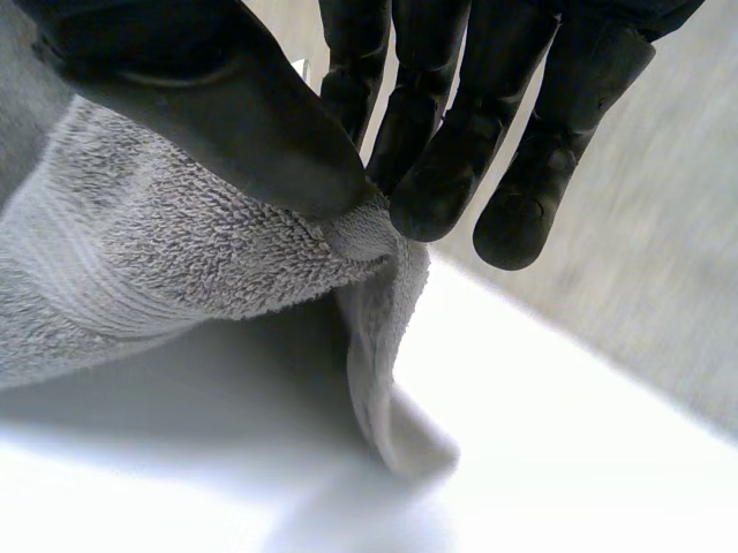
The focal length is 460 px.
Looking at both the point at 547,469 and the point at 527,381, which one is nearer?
the point at 547,469

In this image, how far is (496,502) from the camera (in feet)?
1.01

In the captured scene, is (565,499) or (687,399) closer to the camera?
(565,499)

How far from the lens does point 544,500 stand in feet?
1.06

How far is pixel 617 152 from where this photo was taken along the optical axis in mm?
525

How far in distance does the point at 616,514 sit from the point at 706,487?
0.482 feet

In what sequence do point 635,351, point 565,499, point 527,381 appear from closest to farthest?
1. point 565,499
2. point 527,381
3. point 635,351

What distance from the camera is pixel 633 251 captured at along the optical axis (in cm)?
53.2

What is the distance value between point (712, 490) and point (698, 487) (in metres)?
0.02

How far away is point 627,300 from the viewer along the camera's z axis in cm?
54.5

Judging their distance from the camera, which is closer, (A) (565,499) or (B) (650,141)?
(A) (565,499)

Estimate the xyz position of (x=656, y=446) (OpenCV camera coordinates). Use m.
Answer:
(0.289, 0.172, 0.445)

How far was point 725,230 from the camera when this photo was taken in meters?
0.48

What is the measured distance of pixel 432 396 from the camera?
0.38 metres

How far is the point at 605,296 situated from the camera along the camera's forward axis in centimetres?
55.8

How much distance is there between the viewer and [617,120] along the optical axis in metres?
0.52

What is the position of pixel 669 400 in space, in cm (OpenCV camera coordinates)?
(36.3, 15.2, 53.7)

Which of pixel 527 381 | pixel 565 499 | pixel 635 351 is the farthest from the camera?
pixel 635 351

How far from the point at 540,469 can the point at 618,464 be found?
0.10 m

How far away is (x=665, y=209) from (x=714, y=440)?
26.2 centimetres

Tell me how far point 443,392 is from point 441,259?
12.28 inches

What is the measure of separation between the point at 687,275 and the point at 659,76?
0.728 feet

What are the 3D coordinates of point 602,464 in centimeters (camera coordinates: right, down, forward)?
(20.4, 16.5, 38.6)
